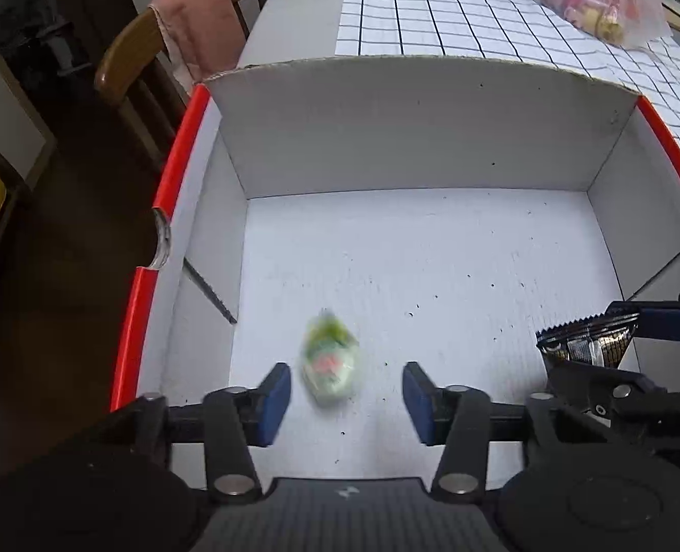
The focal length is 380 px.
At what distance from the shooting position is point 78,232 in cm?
121.8

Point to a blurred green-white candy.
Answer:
(331, 362)

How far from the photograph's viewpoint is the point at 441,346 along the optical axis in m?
0.222

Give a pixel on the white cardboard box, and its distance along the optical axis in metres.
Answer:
(418, 144), 0.239 metres

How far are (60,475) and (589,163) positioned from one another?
33.1 centimetres

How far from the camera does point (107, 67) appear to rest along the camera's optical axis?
1.365ft

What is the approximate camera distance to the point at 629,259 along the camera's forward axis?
215 mm

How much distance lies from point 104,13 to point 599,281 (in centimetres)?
285.7

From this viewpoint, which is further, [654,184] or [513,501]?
[654,184]

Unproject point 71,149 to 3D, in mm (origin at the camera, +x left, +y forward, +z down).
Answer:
(1350, 1498, -638)

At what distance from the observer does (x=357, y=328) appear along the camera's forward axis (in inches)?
9.13

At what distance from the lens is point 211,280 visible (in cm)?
20.0

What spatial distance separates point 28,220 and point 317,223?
174.2 cm

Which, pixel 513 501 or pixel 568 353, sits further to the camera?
pixel 568 353

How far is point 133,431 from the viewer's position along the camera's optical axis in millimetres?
80

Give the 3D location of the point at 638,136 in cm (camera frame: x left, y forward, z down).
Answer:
(-19.9, 18.5, -9.4)

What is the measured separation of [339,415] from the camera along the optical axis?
8.16 inches

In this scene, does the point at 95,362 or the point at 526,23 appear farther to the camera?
the point at 95,362

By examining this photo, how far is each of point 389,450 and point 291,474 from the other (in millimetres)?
57
